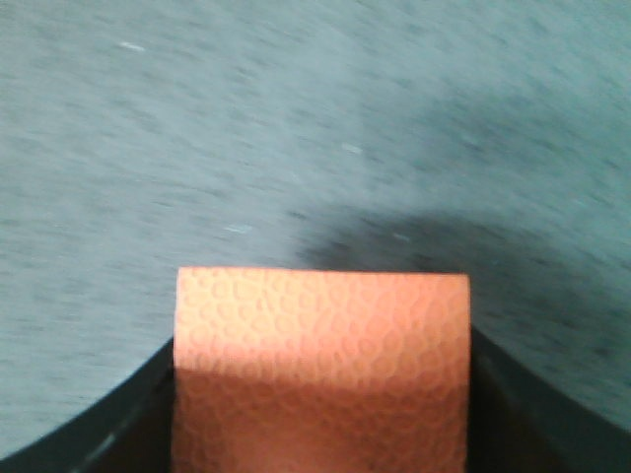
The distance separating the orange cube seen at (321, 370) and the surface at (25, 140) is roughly 17.0 cm.
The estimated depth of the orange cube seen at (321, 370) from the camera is 8.8 cm.
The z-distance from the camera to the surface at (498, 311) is 16.8 cm.
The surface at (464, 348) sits 9.0 cm from the camera.
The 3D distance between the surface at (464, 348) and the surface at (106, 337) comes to 13.8 cm.
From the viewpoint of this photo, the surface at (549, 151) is 17.6 cm away.
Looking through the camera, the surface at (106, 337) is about 18.0 cm away.
